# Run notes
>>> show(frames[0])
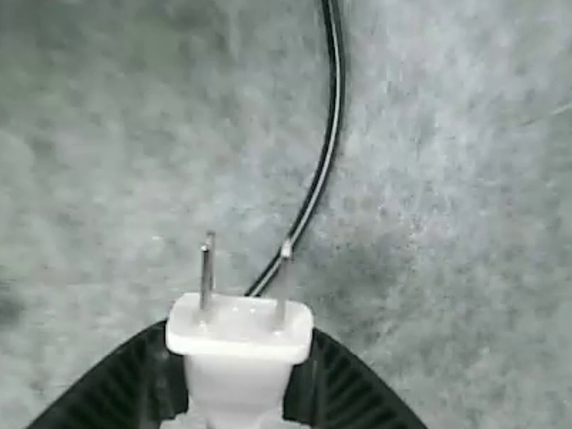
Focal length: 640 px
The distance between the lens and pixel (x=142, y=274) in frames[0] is 173 millimetres.
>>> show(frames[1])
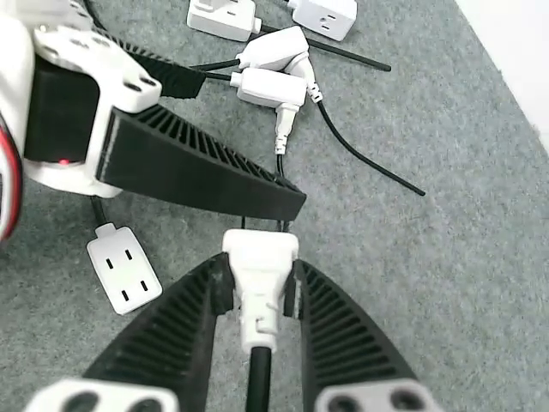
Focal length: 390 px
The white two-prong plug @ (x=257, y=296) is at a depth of 120 millimetres.
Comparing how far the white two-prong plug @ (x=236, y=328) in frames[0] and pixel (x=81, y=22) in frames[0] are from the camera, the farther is pixel (x=81, y=22) in frames[0].
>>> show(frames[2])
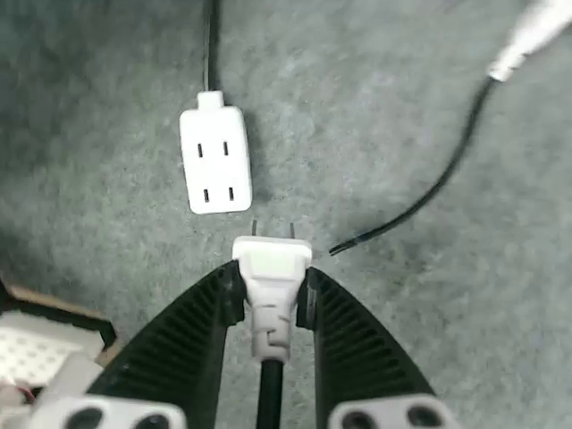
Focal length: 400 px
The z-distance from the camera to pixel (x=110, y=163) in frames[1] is 118 millimetres.
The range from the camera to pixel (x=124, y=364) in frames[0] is 109 millimetres.
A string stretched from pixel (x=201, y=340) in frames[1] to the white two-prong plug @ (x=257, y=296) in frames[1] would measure 30 millimetres.
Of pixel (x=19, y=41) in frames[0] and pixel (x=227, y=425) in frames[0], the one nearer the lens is pixel (x=227, y=425) in frames[0].
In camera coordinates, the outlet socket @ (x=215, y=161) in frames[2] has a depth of 188 millimetres.
